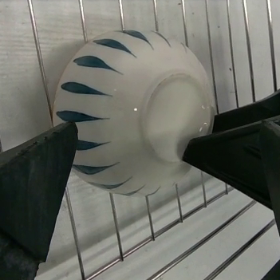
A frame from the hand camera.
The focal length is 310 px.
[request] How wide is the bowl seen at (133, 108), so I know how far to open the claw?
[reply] About 8.8 centimetres across.
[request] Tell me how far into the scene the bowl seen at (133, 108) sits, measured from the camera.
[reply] Close to 16.9 centimetres.
